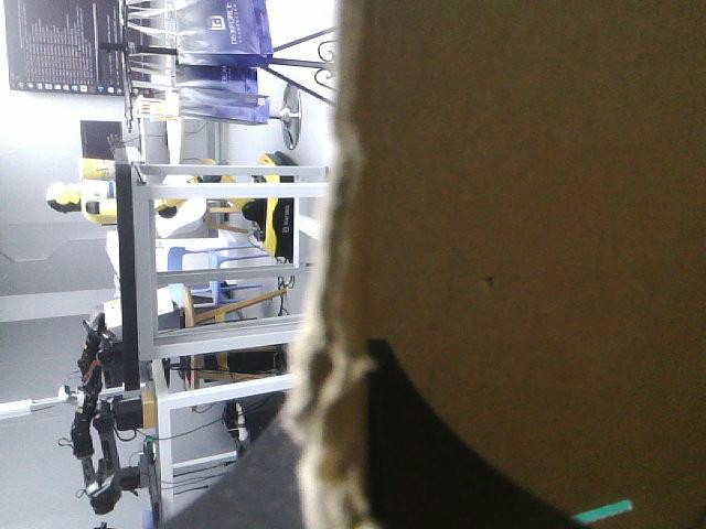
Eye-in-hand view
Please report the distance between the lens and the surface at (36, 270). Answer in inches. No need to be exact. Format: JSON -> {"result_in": 189}
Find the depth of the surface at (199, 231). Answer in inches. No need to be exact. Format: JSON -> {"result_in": 194}
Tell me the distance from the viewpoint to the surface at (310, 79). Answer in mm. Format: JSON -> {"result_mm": 2888}
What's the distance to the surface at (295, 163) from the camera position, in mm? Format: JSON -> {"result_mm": 3660}
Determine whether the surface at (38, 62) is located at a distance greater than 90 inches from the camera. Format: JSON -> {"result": true}
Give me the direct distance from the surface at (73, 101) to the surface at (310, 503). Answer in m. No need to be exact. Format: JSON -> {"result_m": 5.43}
